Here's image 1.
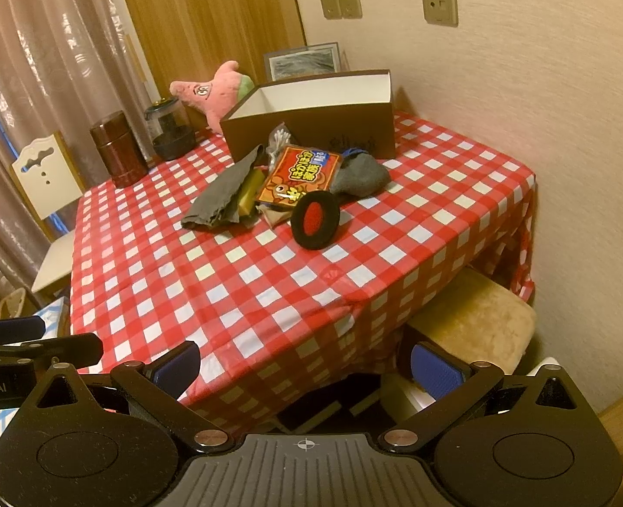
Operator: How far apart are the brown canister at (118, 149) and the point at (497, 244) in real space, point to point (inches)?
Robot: 35.8 inches or so.
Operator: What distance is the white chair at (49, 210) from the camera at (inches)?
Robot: Around 49.4 inches.
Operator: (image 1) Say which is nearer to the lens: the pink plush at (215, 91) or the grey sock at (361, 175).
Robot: I'd say the grey sock.
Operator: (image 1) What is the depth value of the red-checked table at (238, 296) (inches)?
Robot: Looks like 16.6 inches.
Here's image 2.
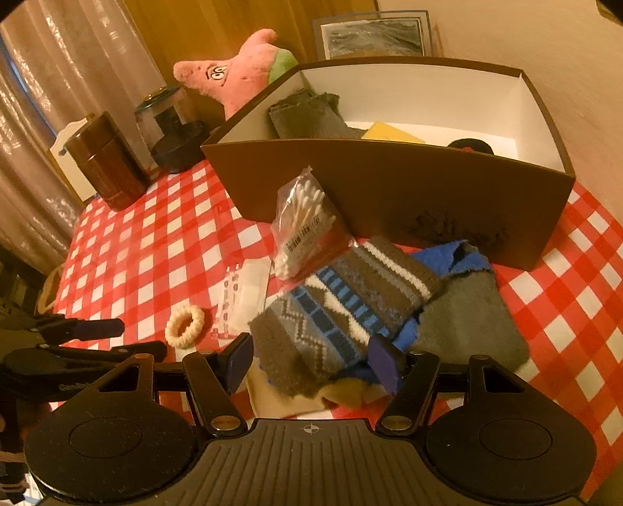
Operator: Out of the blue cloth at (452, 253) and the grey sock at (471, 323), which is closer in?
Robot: It looks like the grey sock is nearer.
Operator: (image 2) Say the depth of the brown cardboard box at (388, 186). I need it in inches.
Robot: Looks like 8.7 inches.
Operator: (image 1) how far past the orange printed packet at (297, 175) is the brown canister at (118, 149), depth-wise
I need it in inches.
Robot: About 7.1 inches.
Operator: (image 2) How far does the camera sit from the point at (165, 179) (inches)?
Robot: Its depth is about 20.0 inches.
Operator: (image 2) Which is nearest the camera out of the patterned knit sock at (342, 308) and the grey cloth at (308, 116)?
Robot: The patterned knit sock, it seems.
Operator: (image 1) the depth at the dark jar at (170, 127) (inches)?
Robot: Estimated at 29.7 inches.
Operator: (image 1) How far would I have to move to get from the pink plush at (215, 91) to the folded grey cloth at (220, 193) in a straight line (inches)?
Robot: approx 16.8 inches
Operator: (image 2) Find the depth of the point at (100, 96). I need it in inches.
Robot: I'd say 35.7 inches.
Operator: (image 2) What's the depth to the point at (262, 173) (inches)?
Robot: Close to 10.6 inches.
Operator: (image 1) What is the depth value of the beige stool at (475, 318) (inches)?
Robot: 21.2 inches or so.
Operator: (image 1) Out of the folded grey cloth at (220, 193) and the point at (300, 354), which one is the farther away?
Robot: The folded grey cloth at (220, 193) is deeper.
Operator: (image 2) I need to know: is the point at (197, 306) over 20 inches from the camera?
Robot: No
